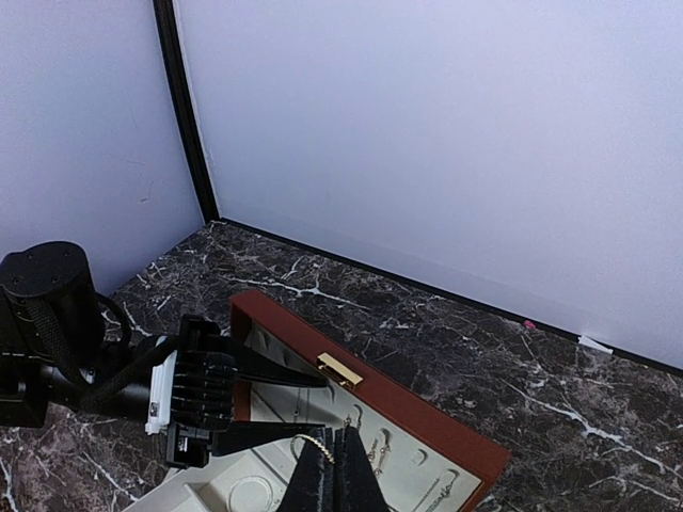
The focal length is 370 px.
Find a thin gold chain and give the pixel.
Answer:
(320, 446)

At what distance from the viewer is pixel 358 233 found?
2.129ft

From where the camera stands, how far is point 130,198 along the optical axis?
2.240ft

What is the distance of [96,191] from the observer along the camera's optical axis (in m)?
0.609

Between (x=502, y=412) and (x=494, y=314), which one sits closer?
(x=502, y=412)

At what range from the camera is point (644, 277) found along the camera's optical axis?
0.383 meters

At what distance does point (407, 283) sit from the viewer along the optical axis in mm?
606

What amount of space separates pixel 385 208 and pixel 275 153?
231mm

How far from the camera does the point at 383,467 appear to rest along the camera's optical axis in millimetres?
230

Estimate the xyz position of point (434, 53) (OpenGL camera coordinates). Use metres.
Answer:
(0.132, 0.259, -0.405)

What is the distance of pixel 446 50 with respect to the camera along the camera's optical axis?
1.292 ft

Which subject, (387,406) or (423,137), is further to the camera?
(423,137)

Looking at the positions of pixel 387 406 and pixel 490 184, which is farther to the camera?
pixel 490 184

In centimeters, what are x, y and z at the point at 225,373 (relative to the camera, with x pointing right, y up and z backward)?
(-4.5, -5.0, -14.8)

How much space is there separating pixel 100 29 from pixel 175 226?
1.556ft

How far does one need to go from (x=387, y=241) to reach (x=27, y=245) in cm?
66.1

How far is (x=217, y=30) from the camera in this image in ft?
1.837

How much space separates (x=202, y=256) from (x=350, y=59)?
47.3 centimetres
